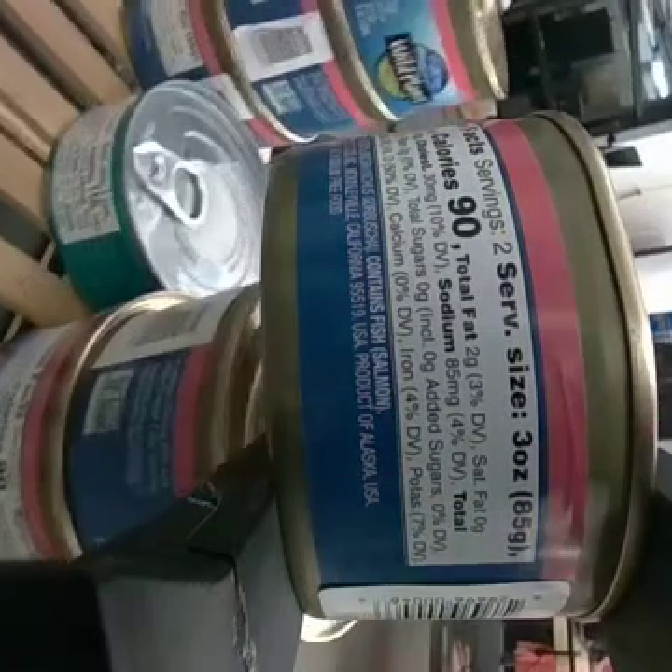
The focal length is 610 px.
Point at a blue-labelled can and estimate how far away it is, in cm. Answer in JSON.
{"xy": [460, 381], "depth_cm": 7.1}
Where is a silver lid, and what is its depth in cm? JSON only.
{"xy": [195, 170], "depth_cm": 20.2}
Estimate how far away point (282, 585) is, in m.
0.075
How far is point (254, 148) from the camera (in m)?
0.234
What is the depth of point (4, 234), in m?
0.169
